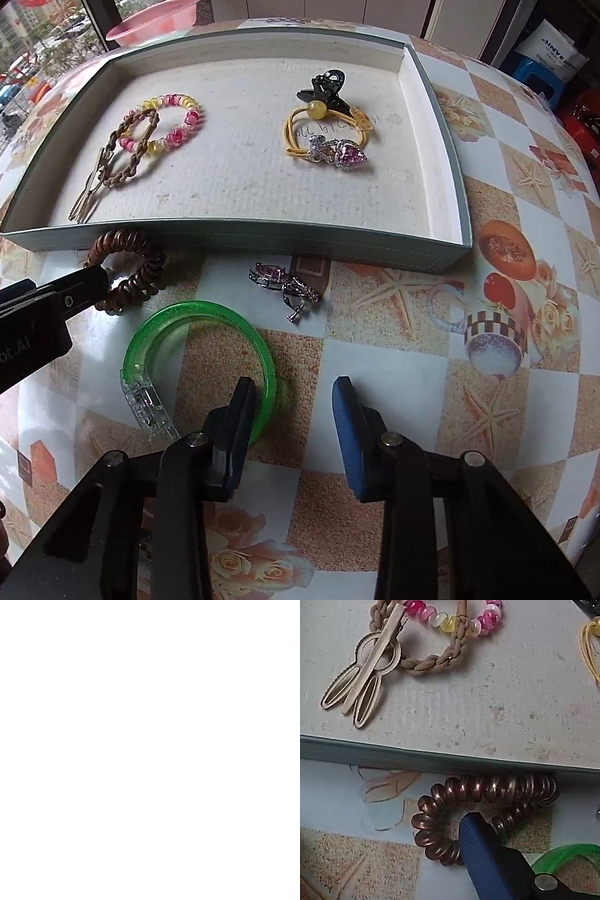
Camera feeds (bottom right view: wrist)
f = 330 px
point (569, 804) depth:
0.16 m.
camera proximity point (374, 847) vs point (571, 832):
Point (374, 847).
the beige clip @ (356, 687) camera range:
0.13 m.
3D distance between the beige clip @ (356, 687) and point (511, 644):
0.09 m.
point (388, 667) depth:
0.14 m.
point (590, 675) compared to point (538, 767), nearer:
Point (538, 767).
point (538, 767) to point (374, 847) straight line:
0.07 m.
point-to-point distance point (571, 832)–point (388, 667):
0.12 m.
